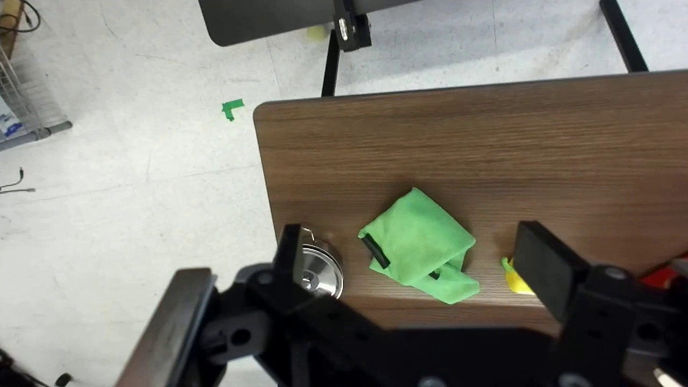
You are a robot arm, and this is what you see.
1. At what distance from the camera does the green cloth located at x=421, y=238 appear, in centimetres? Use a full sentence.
In this image, the depth of the green cloth located at x=421, y=238 is roughly 46.0 centimetres.
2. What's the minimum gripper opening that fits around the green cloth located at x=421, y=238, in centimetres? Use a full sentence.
The green cloth located at x=421, y=238 is approximately 10.2 centimetres in width.
